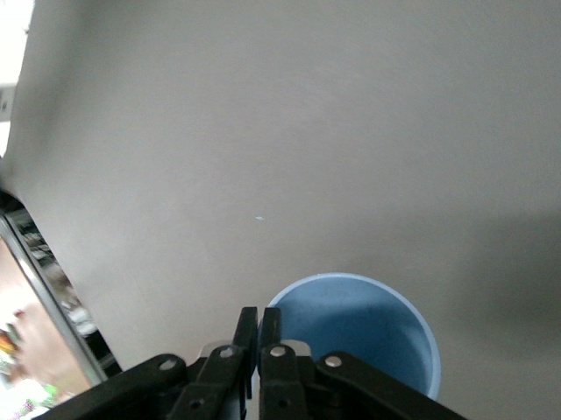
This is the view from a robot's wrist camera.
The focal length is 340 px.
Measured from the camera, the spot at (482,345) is 28.9 centimetres away.
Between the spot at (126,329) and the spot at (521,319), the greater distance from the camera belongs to the spot at (126,329).
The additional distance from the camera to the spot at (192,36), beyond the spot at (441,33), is 13.4 centimetres.
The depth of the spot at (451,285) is 28.6 centimetres.
